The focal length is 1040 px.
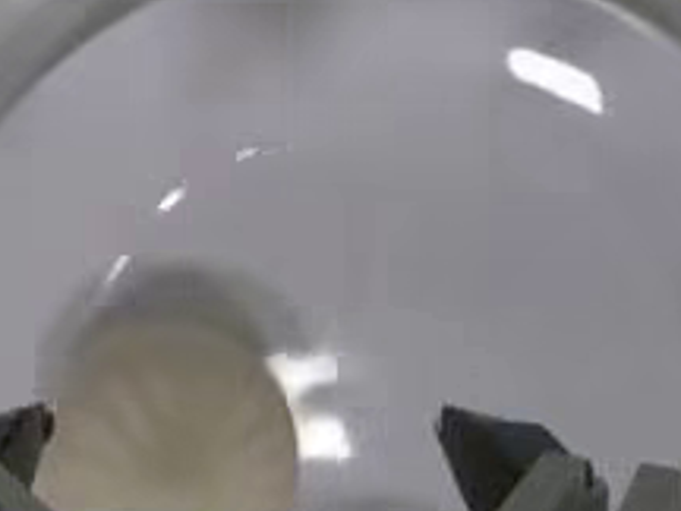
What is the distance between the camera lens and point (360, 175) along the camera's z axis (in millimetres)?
332

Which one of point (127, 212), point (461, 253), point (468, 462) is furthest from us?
point (461, 253)

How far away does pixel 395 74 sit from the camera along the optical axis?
1.068ft

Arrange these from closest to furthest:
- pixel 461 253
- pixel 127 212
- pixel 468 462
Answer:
1. pixel 468 462
2. pixel 127 212
3. pixel 461 253

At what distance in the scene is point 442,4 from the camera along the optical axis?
1.038ft

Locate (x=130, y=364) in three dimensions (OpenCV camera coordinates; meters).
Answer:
(-0.062, 0.032, 0.302)

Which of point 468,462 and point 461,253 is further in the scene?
point 461,253

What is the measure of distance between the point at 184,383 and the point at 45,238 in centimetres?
6.1

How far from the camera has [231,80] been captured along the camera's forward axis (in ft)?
1.028

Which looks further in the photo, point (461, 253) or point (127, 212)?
point (461, 253)

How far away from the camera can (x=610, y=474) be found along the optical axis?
1.183 feet

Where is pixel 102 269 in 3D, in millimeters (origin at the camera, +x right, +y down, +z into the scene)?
(-75, 4, 318)

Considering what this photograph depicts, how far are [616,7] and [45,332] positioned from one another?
0.656ft

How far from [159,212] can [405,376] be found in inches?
3.80

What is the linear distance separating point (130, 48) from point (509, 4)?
11.5 cm

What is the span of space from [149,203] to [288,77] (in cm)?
5.8

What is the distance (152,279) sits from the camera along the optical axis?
0.323m

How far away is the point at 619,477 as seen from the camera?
0.361 m

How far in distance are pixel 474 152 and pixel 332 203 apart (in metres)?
0.048

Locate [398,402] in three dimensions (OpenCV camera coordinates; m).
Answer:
(0.017, 0.047, 0.346)

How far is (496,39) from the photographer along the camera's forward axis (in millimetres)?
323

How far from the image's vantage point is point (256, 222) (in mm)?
329
